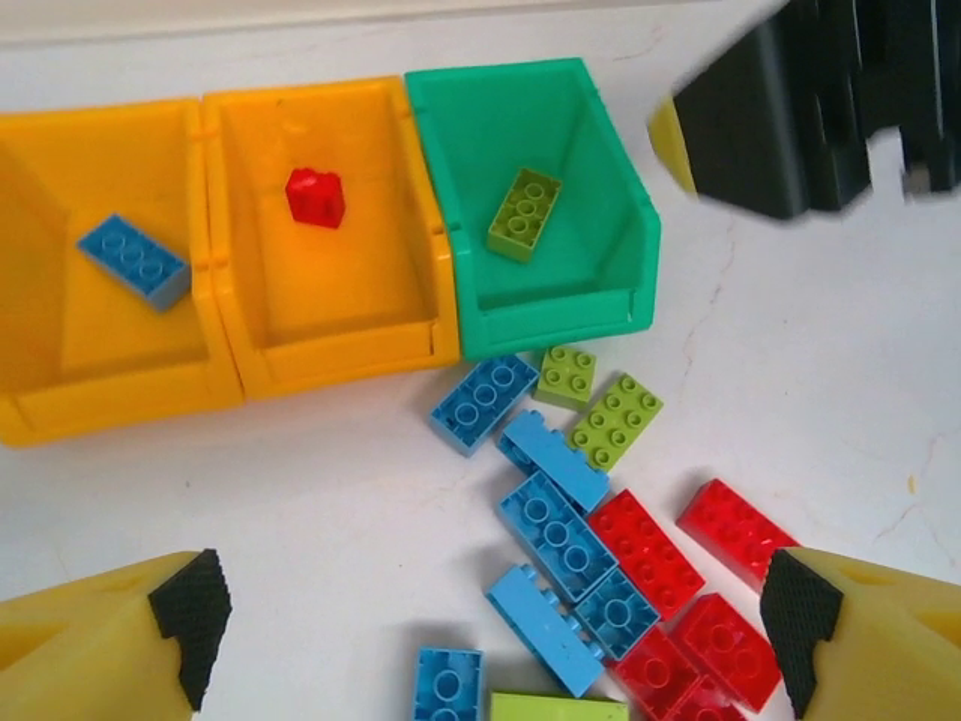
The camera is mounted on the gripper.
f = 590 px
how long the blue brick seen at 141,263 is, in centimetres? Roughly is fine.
7 centimetres

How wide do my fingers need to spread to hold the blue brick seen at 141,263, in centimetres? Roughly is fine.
3 centimetres

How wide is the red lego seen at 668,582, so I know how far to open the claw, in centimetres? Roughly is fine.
3 centimetres

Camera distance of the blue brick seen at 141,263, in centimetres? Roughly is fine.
35 centimetres

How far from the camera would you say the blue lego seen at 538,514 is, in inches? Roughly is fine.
13 inches

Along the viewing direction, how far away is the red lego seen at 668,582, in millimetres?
310 millimetres

